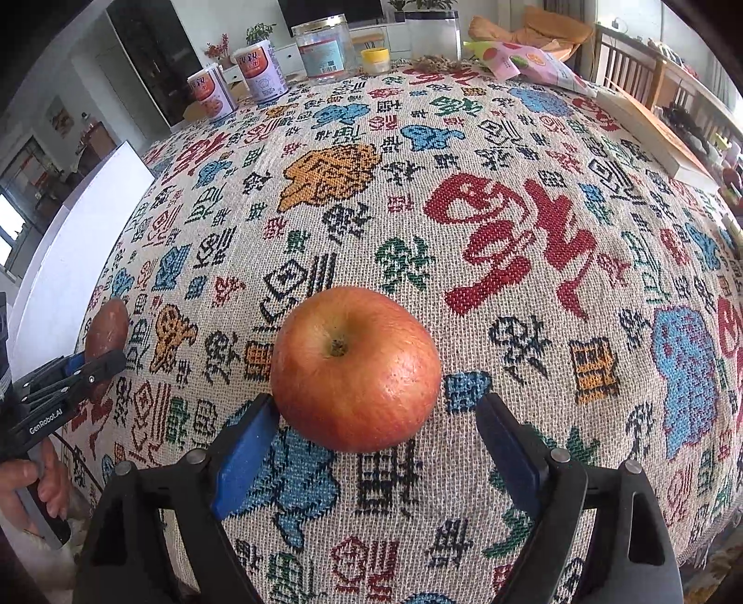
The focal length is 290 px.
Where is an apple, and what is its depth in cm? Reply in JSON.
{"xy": [354, 365], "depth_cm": 9.1}
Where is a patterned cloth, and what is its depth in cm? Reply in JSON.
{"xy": [574, 282], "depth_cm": 14.1}
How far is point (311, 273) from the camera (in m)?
0.17
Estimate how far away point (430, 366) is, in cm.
9.9
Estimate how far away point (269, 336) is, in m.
0.16
